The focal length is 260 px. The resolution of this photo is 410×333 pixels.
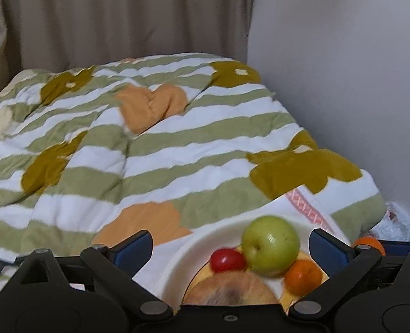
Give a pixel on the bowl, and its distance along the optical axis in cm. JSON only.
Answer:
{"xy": [193, 255], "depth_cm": 22.7}

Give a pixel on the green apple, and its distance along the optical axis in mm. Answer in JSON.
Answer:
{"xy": [270, 245], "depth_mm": 208}

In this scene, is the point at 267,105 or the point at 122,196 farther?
the point at 267,105

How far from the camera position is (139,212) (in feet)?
1.566

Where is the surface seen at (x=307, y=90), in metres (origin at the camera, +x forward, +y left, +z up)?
(0.872, -0.365, 0.279)

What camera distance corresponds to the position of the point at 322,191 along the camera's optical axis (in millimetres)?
435

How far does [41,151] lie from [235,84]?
65.5 cm

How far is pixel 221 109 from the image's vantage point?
753 millimetres

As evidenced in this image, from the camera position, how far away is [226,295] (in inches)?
6.42

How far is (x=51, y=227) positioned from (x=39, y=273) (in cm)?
42.4

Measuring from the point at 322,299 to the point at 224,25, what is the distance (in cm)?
134.8

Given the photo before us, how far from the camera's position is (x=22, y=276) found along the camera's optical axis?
7.2 cm

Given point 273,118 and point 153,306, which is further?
point 273,118

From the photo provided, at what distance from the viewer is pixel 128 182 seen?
0.580 m

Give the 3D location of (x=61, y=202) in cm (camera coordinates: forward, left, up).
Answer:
(46.2, 28.7, -6.9)

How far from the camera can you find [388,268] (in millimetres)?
75

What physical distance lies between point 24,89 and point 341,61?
114.4 cm

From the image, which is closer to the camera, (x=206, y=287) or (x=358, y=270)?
(x=358, y=270)

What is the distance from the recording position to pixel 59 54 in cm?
102.7
